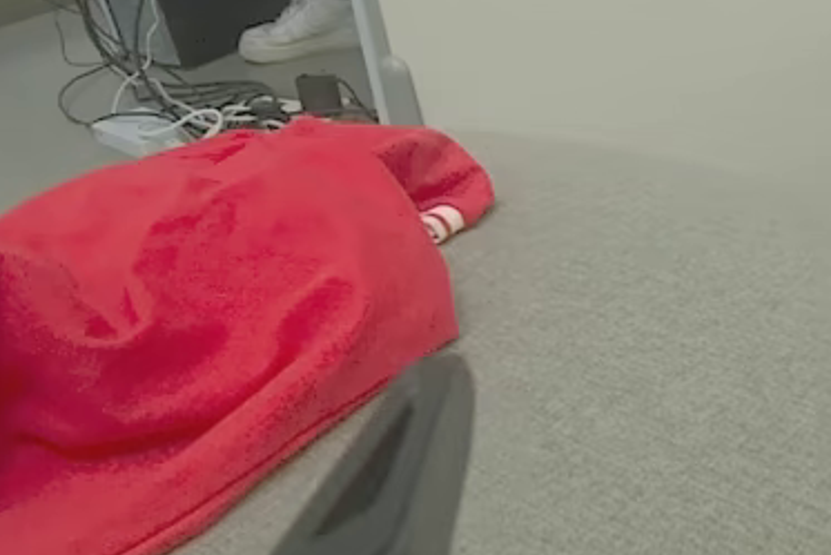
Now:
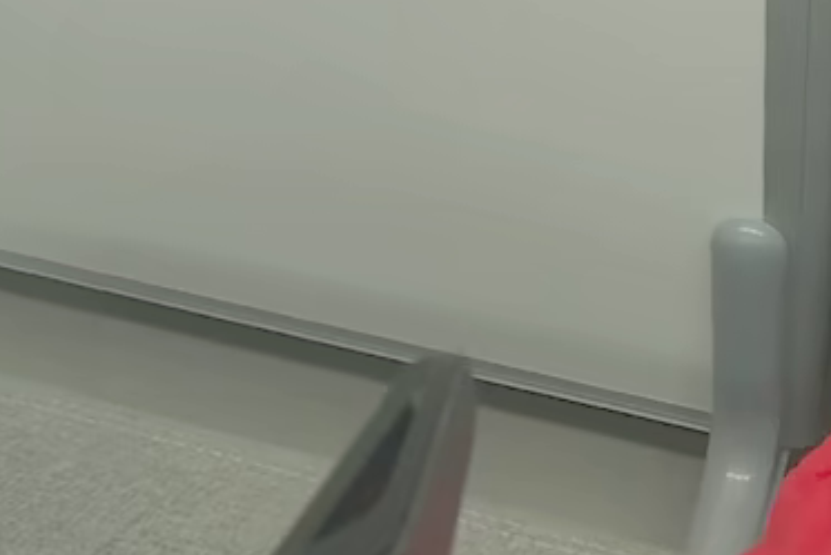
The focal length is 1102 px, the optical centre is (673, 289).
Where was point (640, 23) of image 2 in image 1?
out of view
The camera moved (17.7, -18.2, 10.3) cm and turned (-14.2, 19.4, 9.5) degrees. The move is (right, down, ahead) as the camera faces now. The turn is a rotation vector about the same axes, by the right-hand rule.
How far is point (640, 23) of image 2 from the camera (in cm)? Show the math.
In image 1: out of view, so can't triangulate
Depth by eye ≈ 48.3 cm
